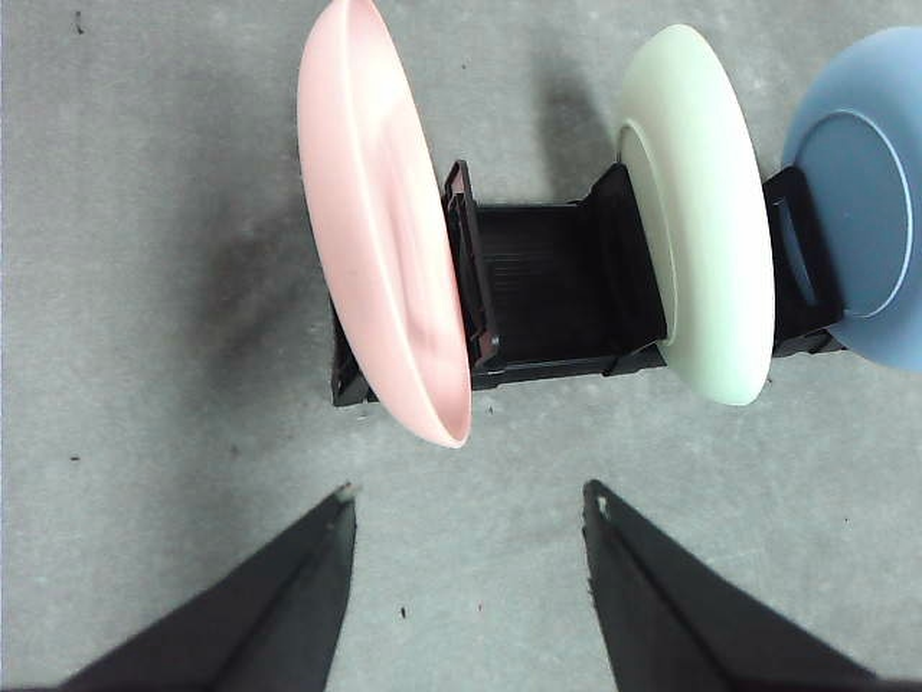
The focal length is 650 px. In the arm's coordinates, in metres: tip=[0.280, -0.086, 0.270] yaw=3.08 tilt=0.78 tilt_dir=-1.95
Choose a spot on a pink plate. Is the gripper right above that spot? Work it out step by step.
Pink plate: pixel (382, 247)
Spot straight below the gripper: (333, 570)
Gap right in the picture: about -0.011 m, ignoring height (the point only appears right of the landing spot because of the viewpoint)
Gap up in the picture: about 0.088 m
Picture right, in the arm's axes = (cos(yaw), sin(yaw)) = (cos(3.08), sin(3.08)) = (-0.998, 0.062)
Picture up, in the arm's axes = (-sin(yaw), cos(yaw)) = (-0.062, -0.998)
Move = gap right * picture right + gap up * picture up = -0.011 * (-0.998, 0.062) + 0.088 * (-0.062, -0.998) = (0.006, -0.089) m
Target = tip + move = (0.280, -0.086) + (0.006, -0.089) = (0.286, -0.175) m
Length of the move = sqrt(0.006^2 + (-0.089)^2) = 0.089 m
Lined up (within 0.02 m)? 0.089 >= 0.02, so no
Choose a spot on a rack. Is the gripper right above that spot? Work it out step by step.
Rack: pixel (542, 287)
Spot straight below the gripper: (333, 570)
Gap right in the picture: about 0.118 m
Gap up in the picture: about 0.174 m
Picture right, in the arm's axes = (cos(yaw), sin(yaw)) = (cos(3.08), sin(3.08)) = (-0.998, 0.062)
Picture up, in the arm's axes = (-sin(yaw), cos(yaw)) = (-0.062, -0.998)
Move = gap right * picture right + gap up * picture up = 0.118 * (-0.998, 0.062) + 0.174 * (-0.062, -0.998) = (-0.129, -0.166) m
Target = tip + move = (0.280, -0.086) + (-0.129, -0.166) = (0.151, -0.252) m
Length of the move = sqrt((-0.129)^2 + (-0.166)^2) = 0.210 m
Lined up (within 0.02 m)? 0.210 >= 0.02, so no
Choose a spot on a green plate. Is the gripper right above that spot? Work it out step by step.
Green plate: pixel (699, 216)
Spot straight below the gripper: (333, 570)
Gap right in the picture: about 0.127 m
Gap up in the picture: about 0.138 m
Picture right, in the arm's axes = (cos(yaw), sin(yaw)) = (cos(3.08), sin(3.08)) = (-0.998, 0.062)
Picture up, in the arm's axes = (-sin(yaw), cos(yaw)) = (-0.062, -0.998)
Move = gap right * picture right + gap up * picture up = 0.127 * (-0.998, 0.062) + 0.138 * (-0.062, -0.998) = (-0.135, -0.130) m
Target = tip + move = (0.280, -0.086) + (-0.135, -0.130) = (0.145, -0.216) m
Length of the move = sqrt((-0.135)^2 + (-0.130)^2) = 0.187 m
Lined up (within 0.02 m)? 0.187 >= 0.02, so no
